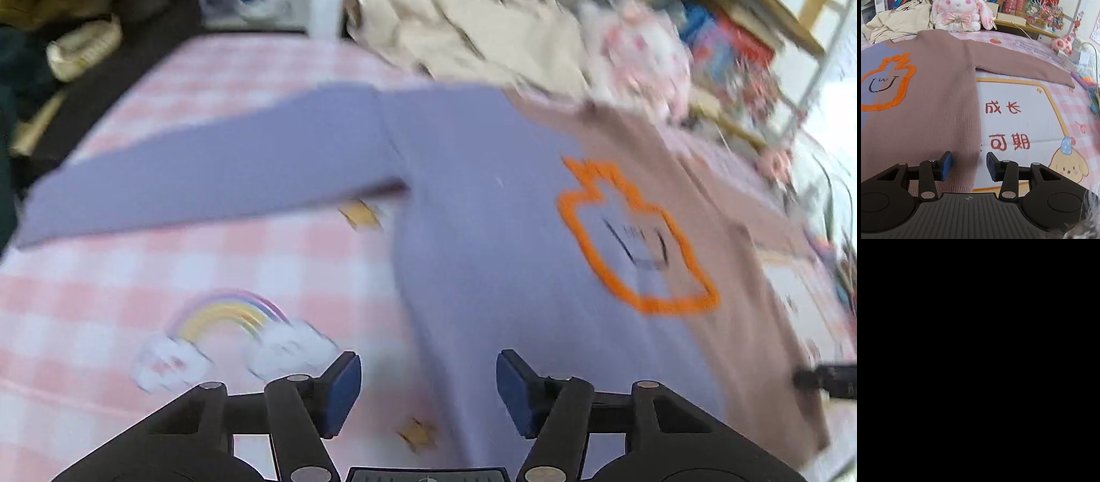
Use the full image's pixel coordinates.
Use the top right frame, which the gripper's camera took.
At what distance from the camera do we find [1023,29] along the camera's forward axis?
1.491 ft

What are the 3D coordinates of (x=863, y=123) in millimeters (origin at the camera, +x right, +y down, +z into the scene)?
(-187, 6, 161)

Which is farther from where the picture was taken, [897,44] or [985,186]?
[897,44]

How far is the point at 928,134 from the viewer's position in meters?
0.173

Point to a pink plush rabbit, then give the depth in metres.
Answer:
[958,14], 0.341 metres

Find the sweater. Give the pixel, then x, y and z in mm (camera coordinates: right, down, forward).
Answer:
[926,110], at (-80, -14, 193)

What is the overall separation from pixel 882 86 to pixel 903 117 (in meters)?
0.102

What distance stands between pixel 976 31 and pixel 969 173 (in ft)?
1.473

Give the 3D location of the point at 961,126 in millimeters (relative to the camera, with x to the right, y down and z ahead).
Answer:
(-25, 10, 184)

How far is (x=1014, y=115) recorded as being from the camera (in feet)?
0.731

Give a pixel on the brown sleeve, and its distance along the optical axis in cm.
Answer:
(1018, 62), 31.6 cm

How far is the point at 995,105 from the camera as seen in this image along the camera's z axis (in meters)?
0.228

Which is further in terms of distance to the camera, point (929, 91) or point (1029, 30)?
point (1029, 30)

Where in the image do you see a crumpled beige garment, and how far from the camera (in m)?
[898, 22], 0.337 m

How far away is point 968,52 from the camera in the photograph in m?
0.297

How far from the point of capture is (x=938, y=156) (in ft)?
0.521

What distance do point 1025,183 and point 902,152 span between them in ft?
0.539

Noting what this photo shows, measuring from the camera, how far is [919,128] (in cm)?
17.5

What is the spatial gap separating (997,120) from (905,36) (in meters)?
0.430

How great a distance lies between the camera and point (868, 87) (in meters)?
0.204

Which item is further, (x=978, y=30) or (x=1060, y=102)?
(x=978, y=30)
